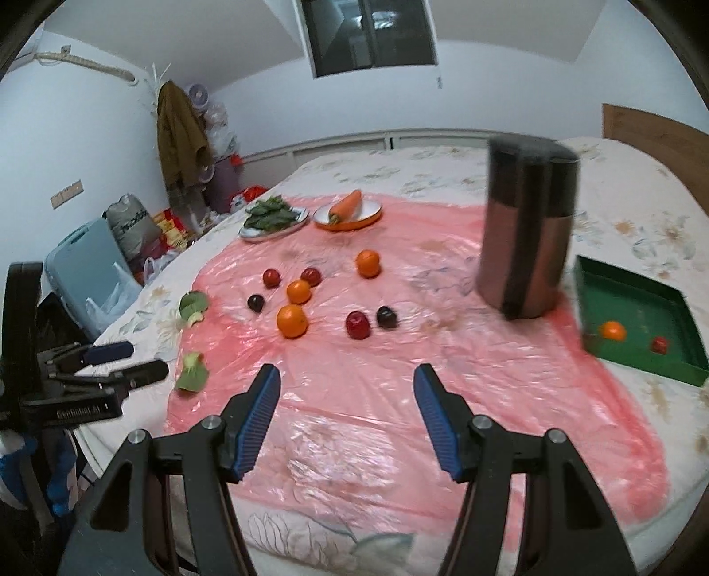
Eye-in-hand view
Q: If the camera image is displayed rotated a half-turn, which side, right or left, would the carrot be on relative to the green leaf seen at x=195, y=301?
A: left
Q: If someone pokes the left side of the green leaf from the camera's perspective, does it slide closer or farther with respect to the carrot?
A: closer
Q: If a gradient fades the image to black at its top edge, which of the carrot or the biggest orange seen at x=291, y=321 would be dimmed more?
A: the carrot
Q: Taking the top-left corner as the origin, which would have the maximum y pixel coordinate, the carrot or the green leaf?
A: the green leaf
